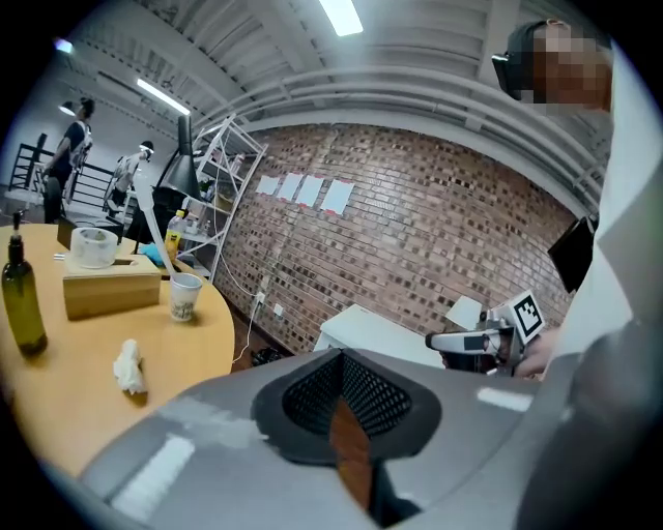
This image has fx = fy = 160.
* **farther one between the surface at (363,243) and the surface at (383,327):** The surface at (363,243)
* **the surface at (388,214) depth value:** 111.9 cm
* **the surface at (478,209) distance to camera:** 89.3 cm
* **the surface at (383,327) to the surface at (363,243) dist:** 62.2 cm
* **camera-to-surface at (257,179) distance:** 164.2 cm
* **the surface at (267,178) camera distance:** 157.5 cm
